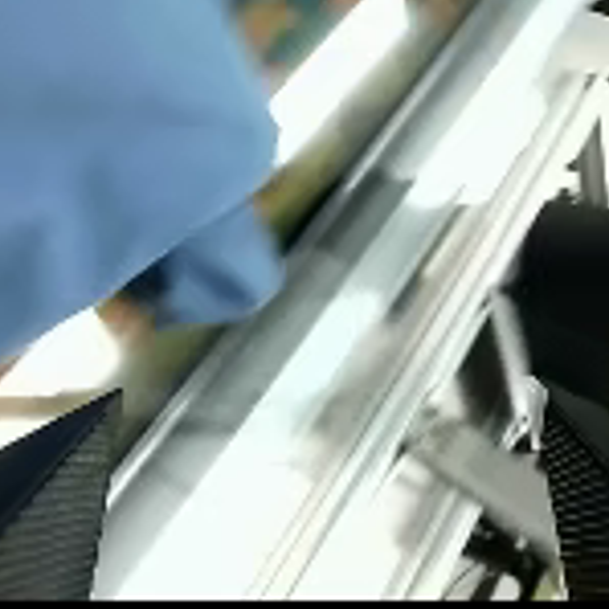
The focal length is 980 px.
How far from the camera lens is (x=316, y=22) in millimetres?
447

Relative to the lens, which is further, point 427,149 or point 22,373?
point 427,149

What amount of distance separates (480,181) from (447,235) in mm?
49

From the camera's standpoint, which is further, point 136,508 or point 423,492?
point 423,492

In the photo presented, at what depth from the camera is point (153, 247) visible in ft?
1.13

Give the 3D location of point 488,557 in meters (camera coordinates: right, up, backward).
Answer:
(0.134, -0.185, -0.722)

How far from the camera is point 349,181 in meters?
0.50

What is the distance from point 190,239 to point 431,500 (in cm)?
32.0

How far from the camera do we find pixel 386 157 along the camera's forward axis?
524 mm

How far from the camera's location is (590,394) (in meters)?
0.64

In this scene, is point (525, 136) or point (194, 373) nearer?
point (194, 373)

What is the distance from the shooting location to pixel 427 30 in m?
0.54

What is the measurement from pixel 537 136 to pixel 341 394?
27.0 cm

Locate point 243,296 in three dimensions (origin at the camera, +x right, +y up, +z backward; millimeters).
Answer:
(-24, 3, -385)

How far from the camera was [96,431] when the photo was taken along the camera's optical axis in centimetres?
11.3

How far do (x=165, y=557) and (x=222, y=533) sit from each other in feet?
0.12

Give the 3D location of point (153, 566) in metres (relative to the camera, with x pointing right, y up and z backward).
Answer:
(-0.061, -0.105, -0.399)

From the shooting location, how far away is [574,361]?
62.7 cm

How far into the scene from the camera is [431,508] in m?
0.62

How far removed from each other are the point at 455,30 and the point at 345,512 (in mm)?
285

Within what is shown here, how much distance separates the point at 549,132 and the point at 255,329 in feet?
1.06
